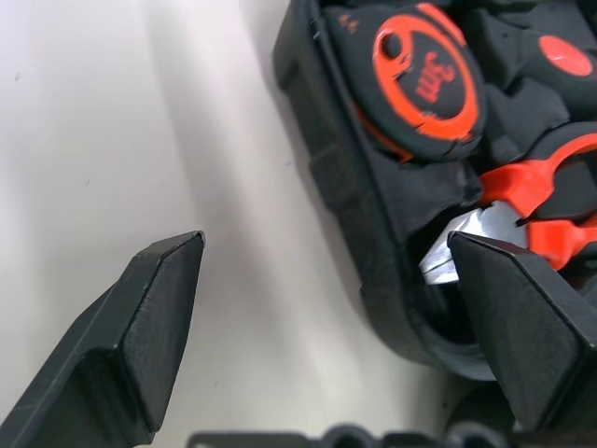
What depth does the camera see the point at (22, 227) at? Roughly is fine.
roughly 0.09 metres

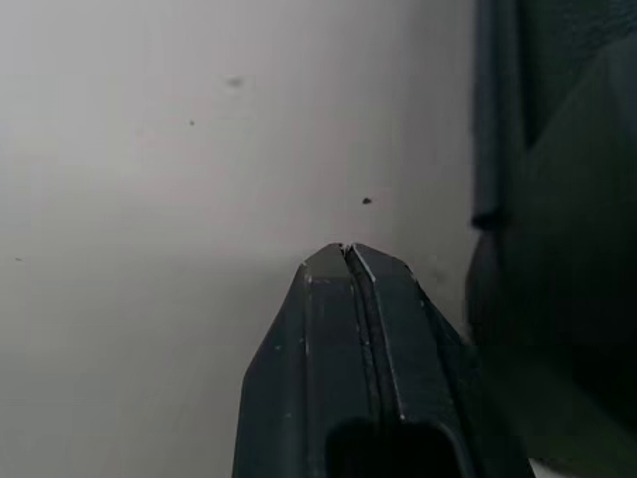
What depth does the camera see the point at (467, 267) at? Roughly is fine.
roughly 0.10 metres

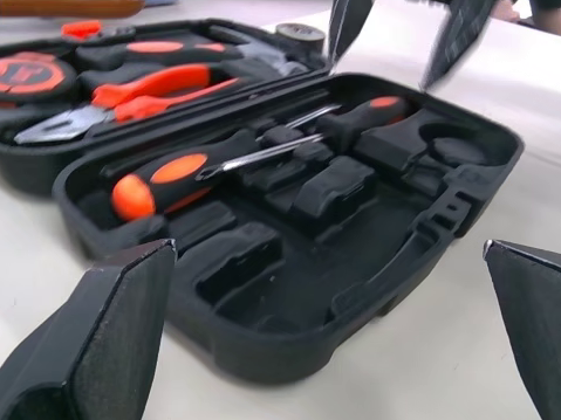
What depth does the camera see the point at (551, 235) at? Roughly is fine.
roughly 0.24 metres

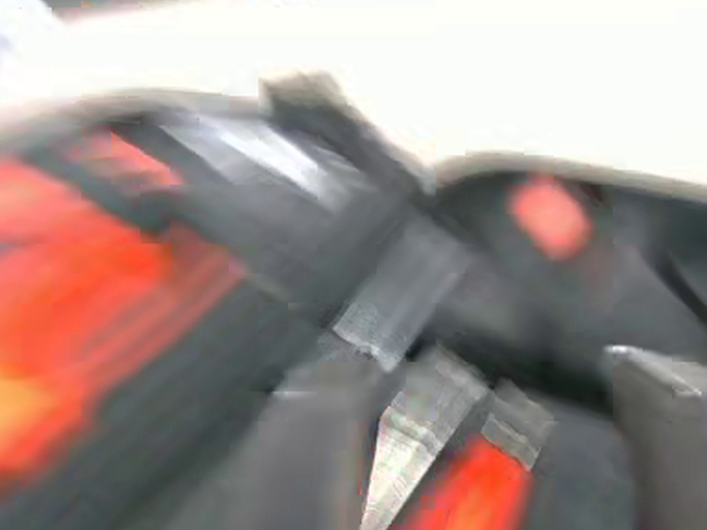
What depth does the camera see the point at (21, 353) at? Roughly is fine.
roughly 0.19 metres

